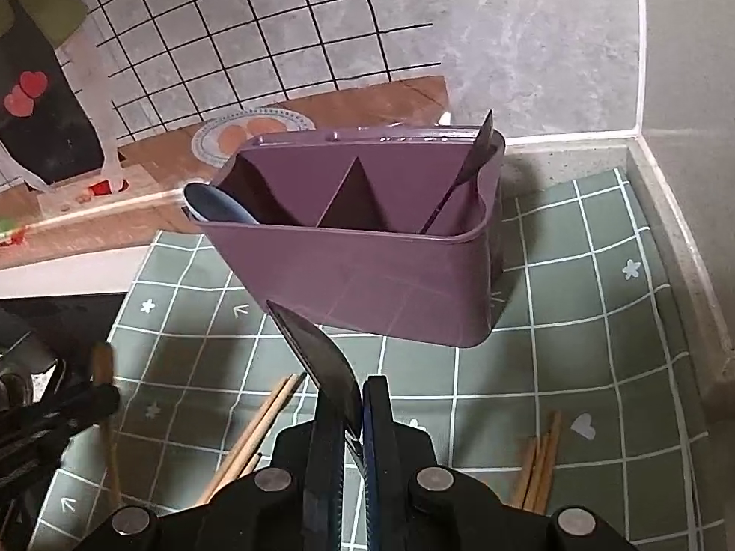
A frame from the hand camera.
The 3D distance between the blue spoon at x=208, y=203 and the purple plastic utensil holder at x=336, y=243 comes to 3.9 in.
